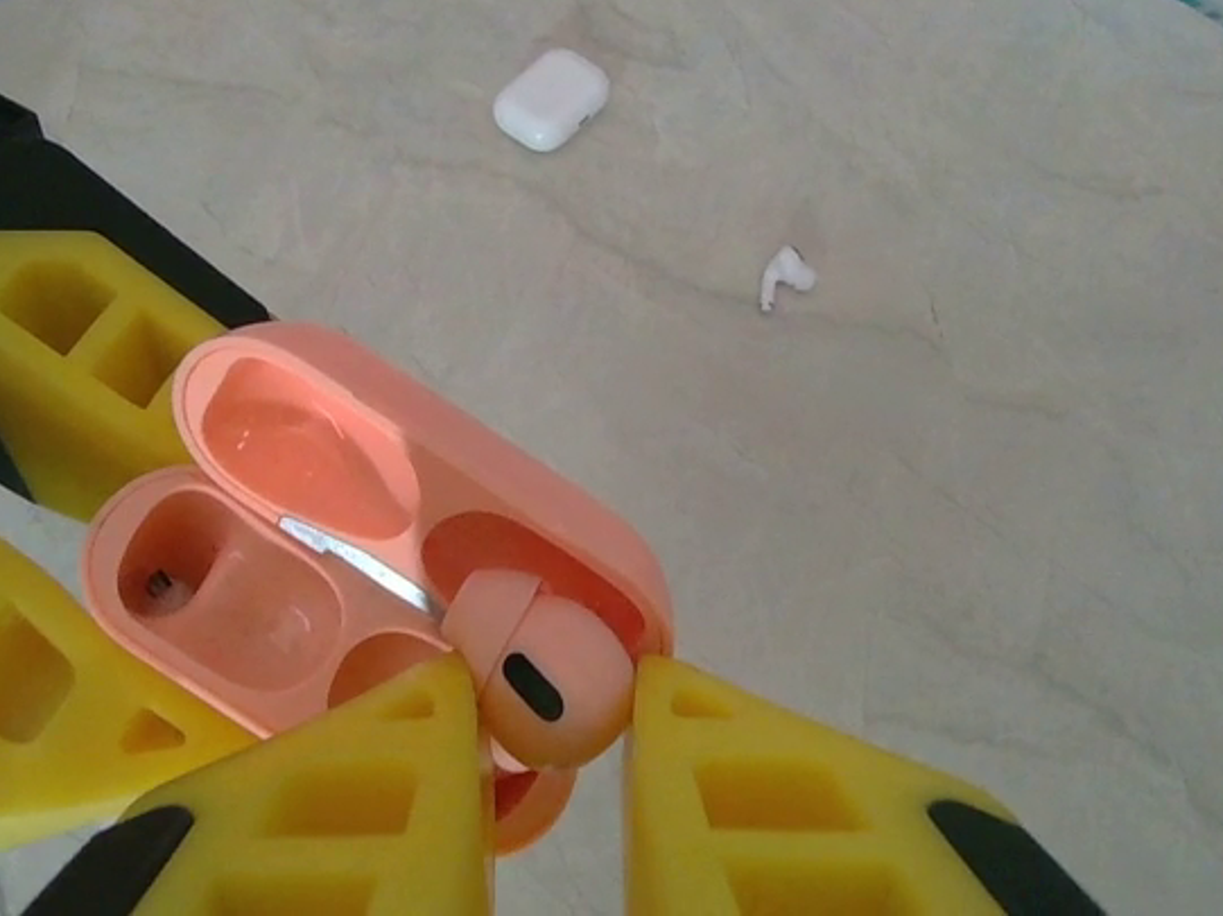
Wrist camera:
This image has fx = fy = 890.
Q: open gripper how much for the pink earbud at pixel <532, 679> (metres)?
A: 0.014 m
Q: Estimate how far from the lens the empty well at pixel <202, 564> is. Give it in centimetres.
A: 10.2 cm
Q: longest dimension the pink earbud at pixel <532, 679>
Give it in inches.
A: 0.8 in
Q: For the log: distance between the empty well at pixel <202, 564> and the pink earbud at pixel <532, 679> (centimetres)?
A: 4.3 cm
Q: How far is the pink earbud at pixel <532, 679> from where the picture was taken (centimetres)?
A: 8.4 cm
